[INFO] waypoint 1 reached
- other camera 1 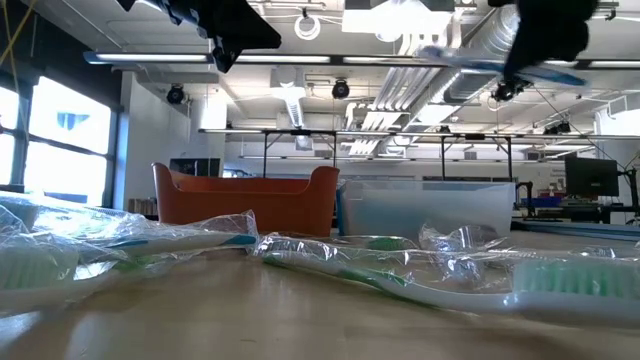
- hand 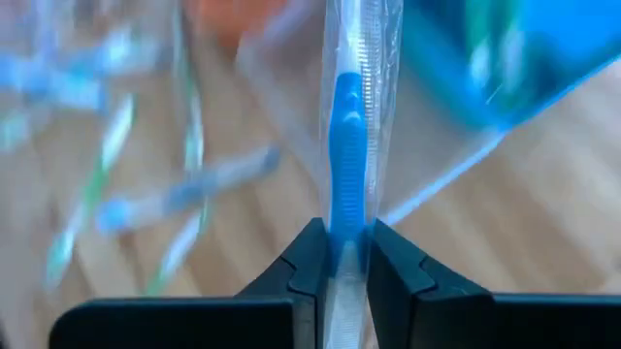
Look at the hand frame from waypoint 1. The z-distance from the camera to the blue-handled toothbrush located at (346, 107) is 9 centimetres.
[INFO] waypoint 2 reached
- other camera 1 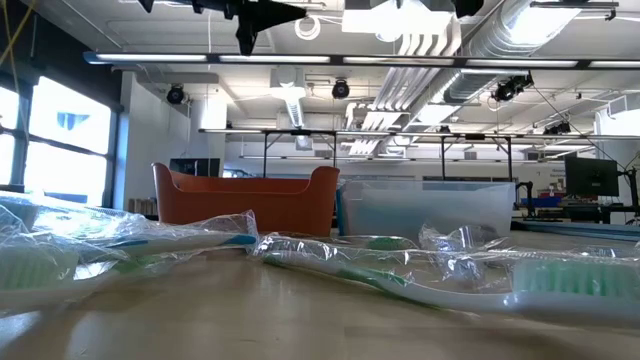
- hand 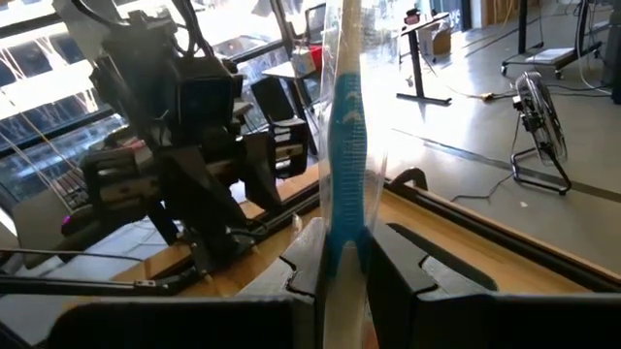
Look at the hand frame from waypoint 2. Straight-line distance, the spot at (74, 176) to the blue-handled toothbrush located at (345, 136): 140 centimetres.
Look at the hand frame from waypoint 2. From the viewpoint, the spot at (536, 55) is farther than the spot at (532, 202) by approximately 138 centimetres.
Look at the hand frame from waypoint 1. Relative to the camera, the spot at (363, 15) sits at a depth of 9 centimetres.
